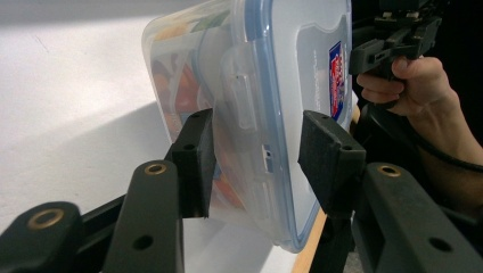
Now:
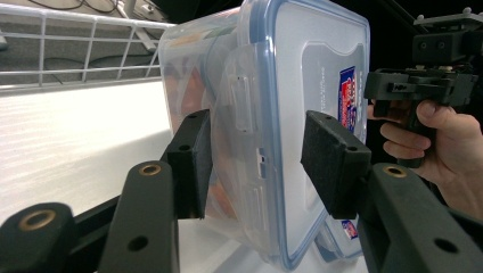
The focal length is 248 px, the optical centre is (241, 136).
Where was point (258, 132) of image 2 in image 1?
moved
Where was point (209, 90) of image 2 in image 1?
moved
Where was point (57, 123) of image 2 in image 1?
out of view
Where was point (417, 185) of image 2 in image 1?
on the gripper
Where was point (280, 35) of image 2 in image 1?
moved
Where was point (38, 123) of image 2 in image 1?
out of view
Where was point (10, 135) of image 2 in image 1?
out of view
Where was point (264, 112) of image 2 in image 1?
moved
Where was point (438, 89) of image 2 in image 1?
moved
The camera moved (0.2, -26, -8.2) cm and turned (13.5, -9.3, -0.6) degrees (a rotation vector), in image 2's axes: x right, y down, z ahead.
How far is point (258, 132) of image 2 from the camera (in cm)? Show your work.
In image 1: it moved, so can't triangulate
Estimated depth ≈ 10.8 cm
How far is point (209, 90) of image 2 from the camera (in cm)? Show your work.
In image 1: it moved, so can't triangulate
Estimated depth ≈ 13.3 cm
